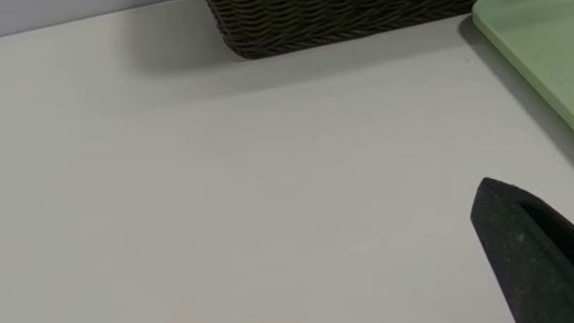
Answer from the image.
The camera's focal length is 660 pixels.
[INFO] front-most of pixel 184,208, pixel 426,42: pixel 184,208
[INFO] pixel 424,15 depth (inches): 19.8
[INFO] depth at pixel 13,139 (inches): 17.8
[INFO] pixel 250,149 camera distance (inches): 15.9
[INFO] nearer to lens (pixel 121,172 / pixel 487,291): pixel 487,291
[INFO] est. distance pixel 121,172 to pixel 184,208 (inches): 2.4
